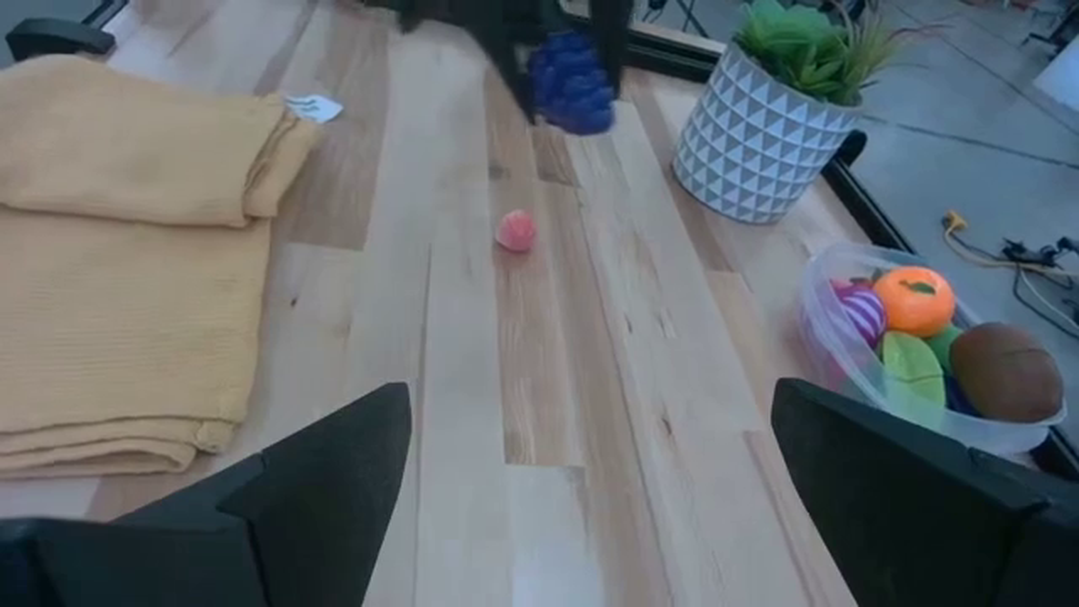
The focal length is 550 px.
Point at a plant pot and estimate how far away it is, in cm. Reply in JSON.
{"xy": [766, 134], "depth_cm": 45.1}
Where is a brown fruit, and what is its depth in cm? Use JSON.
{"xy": [1005, 371], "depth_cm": 34.1}
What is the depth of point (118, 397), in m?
0.243
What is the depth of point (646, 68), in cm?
70.9
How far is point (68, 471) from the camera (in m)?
0.227
